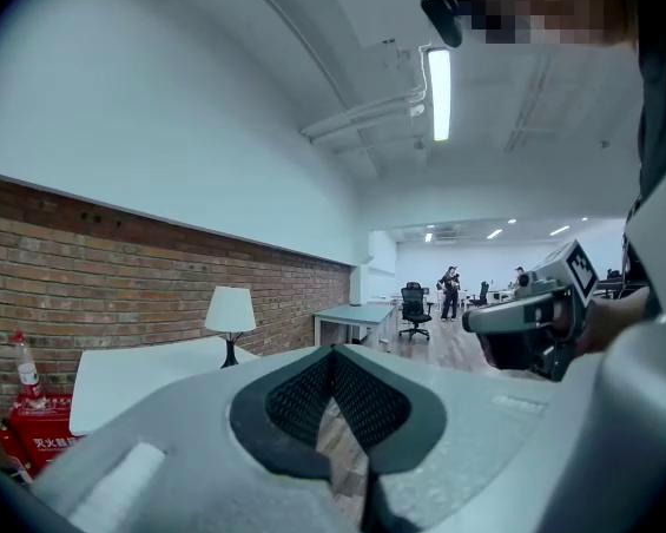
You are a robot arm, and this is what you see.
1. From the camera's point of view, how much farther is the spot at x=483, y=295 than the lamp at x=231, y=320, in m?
4.46
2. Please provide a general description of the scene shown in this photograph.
The photograph shows a room with a brick lower wall, a table lamp with a pale shade, desks and a black office chair, seen past a dark gripper in the foreground. A hand-held device bearing a black-and-white square marker appears on the right. People are visible in the background.
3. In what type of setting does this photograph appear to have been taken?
It appears to have been taken indoors, in an open office or workspace.
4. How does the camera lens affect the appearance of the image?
The wide-angle lens produces visible distortion and dark corners.
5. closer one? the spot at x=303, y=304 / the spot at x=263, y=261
spot at x=263, y=261
